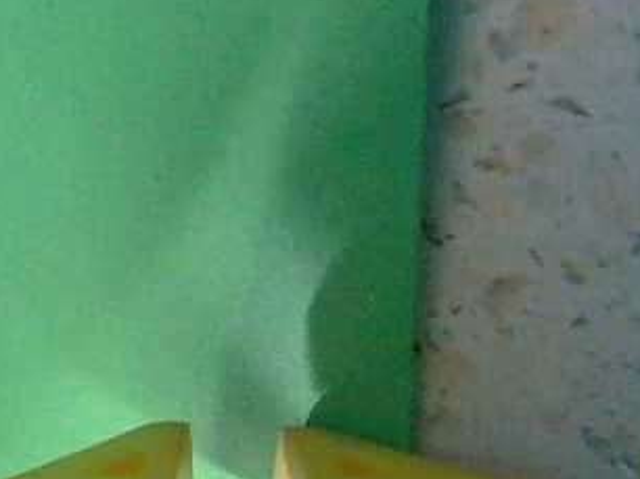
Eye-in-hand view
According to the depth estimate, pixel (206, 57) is 7.8 cm from the camera.
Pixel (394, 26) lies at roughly 6.9 cm from the camera.
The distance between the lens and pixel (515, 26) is 6.7 cm.
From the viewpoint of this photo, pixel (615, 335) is 7.3 cm away.
